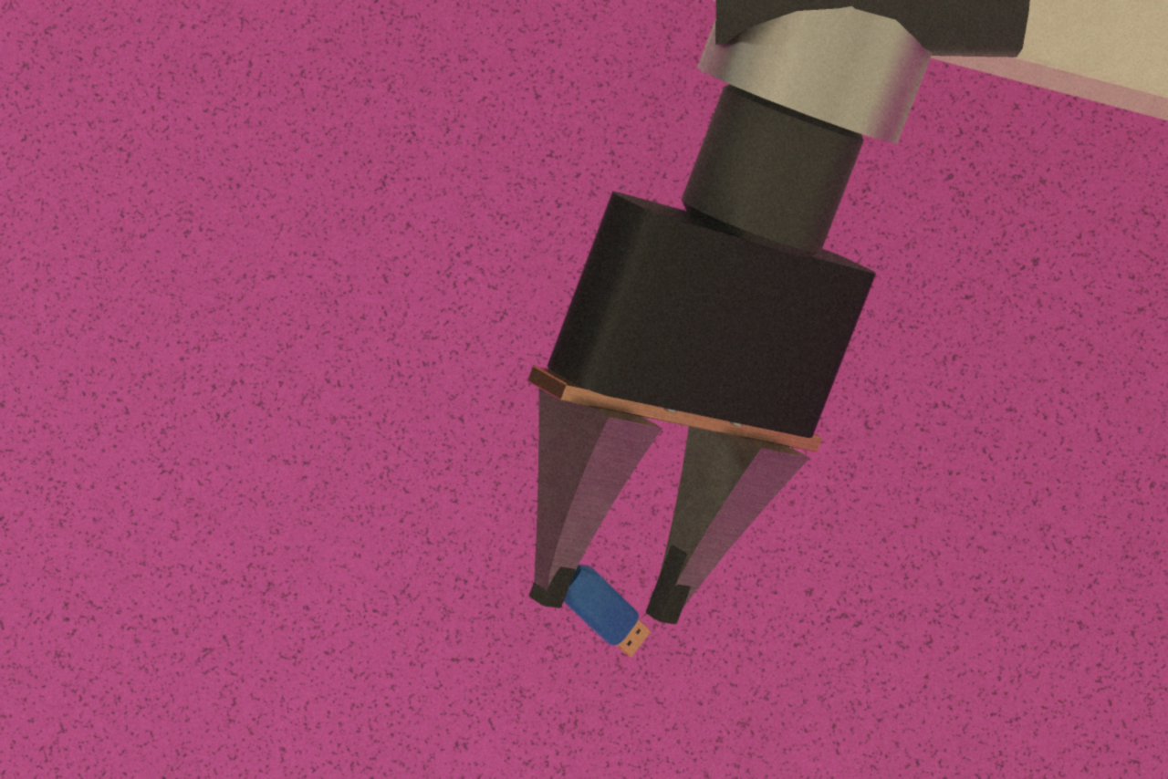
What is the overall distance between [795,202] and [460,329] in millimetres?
1122

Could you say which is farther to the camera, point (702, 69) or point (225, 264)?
point (225, 264)

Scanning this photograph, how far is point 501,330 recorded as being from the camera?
2.186 m

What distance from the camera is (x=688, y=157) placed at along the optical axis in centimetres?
221.2

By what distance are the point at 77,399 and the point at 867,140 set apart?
0.576 metres

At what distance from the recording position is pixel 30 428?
2180 millimetres

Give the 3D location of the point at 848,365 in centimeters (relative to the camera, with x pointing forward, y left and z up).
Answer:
(217.1, -18.1, 1.7)

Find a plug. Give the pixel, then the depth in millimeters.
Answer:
(605,610), 1117 millimeters

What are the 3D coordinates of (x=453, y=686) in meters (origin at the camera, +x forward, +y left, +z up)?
(2.126, 0.088, -0.199)

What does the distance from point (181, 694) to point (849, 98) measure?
46.01 inches

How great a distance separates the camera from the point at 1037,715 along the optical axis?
2.107m

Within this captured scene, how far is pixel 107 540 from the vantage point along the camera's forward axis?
2.159 meters

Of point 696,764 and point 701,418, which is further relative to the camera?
point 696,764

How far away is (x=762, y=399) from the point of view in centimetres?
111.5

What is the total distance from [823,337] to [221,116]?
117.2cm

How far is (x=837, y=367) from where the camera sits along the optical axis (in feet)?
3.724

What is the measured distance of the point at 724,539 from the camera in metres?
1.139

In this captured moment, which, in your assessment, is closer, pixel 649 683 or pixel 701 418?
pixel 701 418
